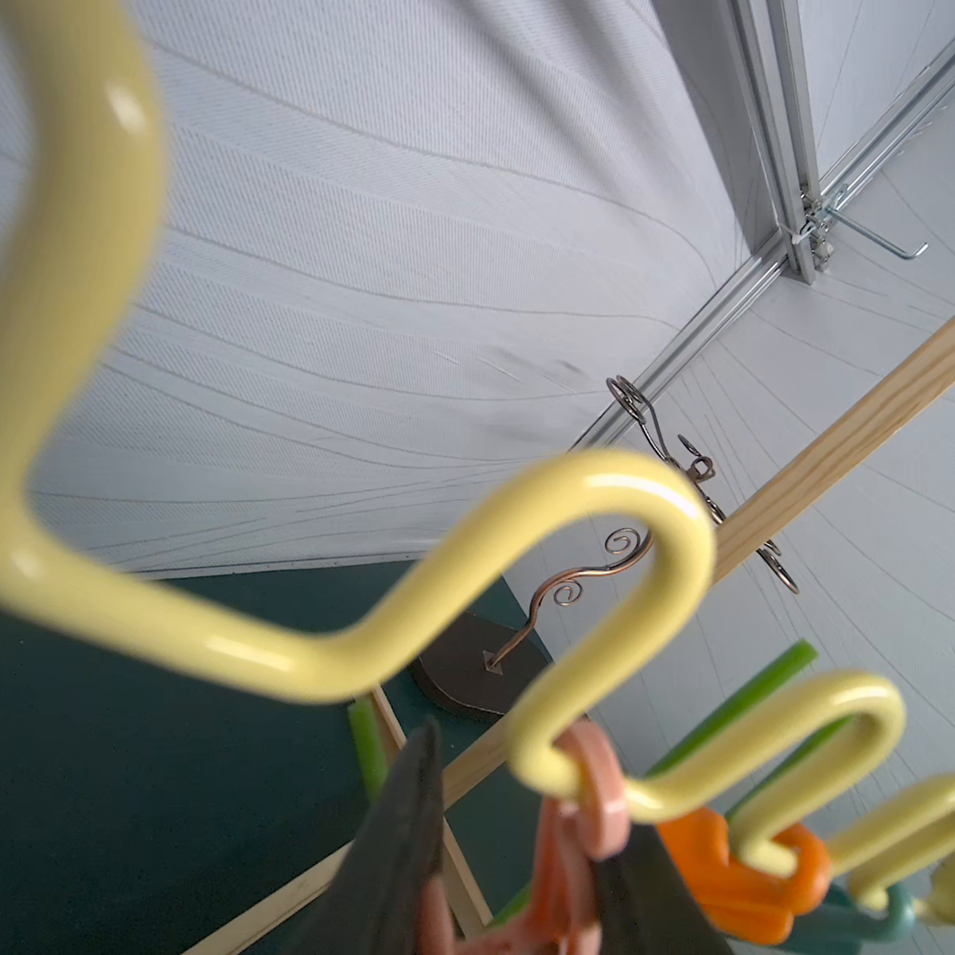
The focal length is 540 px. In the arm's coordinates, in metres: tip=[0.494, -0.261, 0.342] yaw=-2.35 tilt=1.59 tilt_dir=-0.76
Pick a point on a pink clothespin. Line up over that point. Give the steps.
Pink clothespin: pixel (586, 814)
Spot straight below the gripper: below the picture
Offset right in the picture ≈ -0.002 m
Offset up in the picture ≈ -0.018 m, after correcting for the viewing angle (in raw pixels, the point is above the landing spot)
Picture right, in the arm's axes = (cos(yaw), sin(yaw)) = (cos(-2.35), sin(-2.35)) = (-0.703, -0.711)
Picture up, in the arm's axes = (-sin(yaw), cos(yaw)) = (0.711, -0.703)
Move = offset right · picture right + offset up · picture up = -0.002 · (-0.703, -0.711) + (-0.018) · (0.711, -0.703) = (-0.011, 0.014) m
Target = tip + move = (0.494, -0.261) + (-0.011, 0.014) = (0.483, -0.247) m
Length of the move = √((-0.011)² + 0.014²) = 0.018 m
Lined up already (within 0.02 m)? 0.018 < 0.02, so yes
